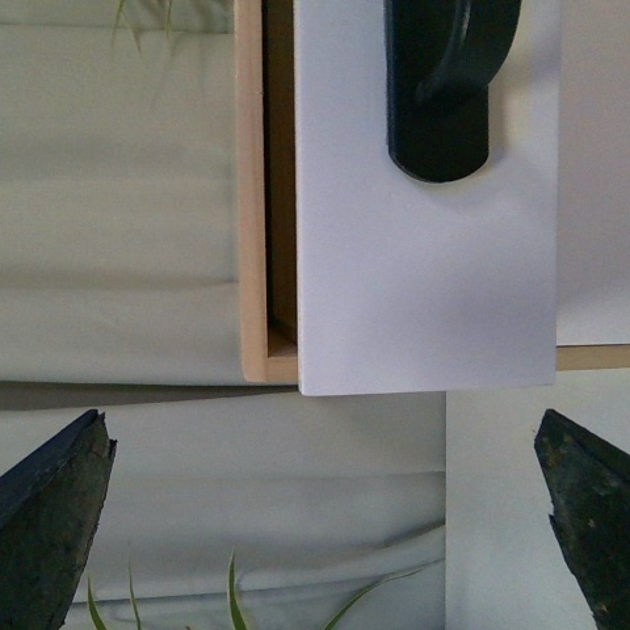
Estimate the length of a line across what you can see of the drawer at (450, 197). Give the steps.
Real size: about 7.5 cm
Edge pixels: (297, 197), (557, 197)
Size in the image = 557 - 297 = 260 px
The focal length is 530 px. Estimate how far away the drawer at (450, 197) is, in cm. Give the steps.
Distance = focal length * real size / size in the image = 530 * 7.5 / 260 = 15.3 cm
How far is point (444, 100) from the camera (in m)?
0.137
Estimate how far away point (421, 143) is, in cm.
14.2
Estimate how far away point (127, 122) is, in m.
0.459
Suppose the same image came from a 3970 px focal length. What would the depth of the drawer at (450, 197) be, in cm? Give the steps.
Distance = focal length * real size / size in the image = 3970 * 7.5 / 260 = 114.5 cm
